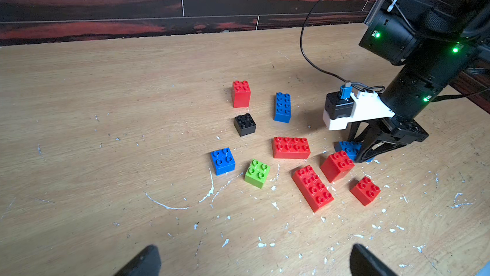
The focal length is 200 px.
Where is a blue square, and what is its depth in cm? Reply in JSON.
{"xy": [223, 159], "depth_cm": 31.2}
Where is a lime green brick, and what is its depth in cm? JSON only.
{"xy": [257, 171], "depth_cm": 30.9}
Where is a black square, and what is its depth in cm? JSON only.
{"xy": [244, 123], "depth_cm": 35.8}
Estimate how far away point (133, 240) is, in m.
0.246
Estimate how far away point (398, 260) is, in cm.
28.3
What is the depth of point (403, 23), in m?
0.249
